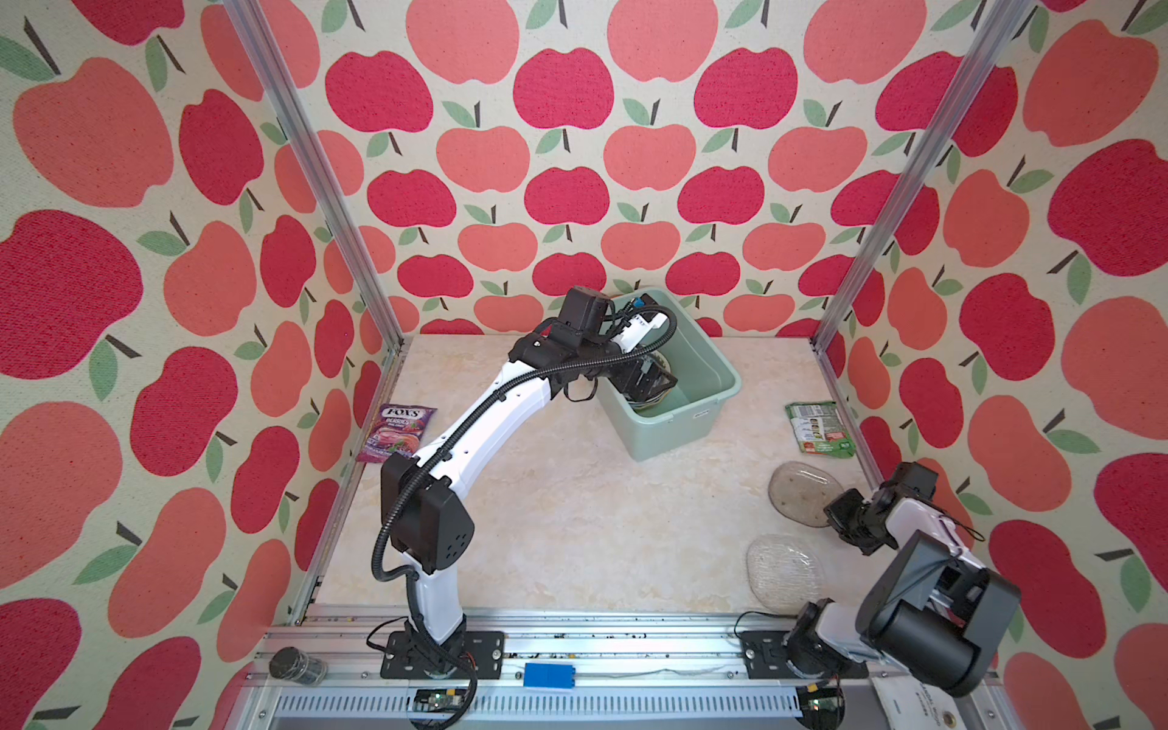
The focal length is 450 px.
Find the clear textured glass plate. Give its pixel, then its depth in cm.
(761, 562), 85.4 cm
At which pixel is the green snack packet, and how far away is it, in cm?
(833, 438), 102.1 cm
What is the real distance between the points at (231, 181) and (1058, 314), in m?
1.25
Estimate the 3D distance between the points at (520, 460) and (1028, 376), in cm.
90.2
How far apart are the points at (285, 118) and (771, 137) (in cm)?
91.7
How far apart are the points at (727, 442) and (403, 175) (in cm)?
91.4
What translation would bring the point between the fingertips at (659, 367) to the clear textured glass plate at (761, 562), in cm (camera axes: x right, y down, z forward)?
21.0, 37.0, 8.5
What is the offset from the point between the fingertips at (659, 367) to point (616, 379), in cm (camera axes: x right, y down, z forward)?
-7.9, 2.1, -6.2
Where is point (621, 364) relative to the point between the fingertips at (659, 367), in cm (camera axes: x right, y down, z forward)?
-7.3, -0.2, -8.1
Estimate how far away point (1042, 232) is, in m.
0.66
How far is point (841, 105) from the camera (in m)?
0.84
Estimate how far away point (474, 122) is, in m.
0.86
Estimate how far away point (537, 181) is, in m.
0.95
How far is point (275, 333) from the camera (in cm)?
78.9
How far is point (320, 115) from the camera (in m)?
0.83
